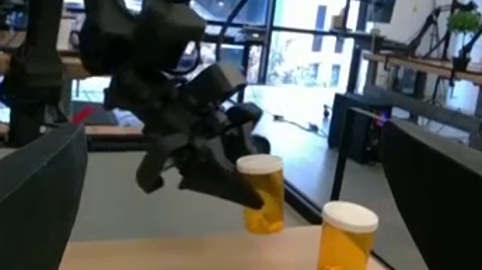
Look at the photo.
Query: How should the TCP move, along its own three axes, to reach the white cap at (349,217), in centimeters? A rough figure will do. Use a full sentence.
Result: In the gripper's frame, the offset from the fingertips to the white cap at (349,217) is 12 centimeters to the right, 21 centimeters down and 23 centimeters forward.
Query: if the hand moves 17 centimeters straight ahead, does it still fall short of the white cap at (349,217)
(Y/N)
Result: Y
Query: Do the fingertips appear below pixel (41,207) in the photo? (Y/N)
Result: N.
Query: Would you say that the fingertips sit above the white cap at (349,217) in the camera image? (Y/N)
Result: Y.
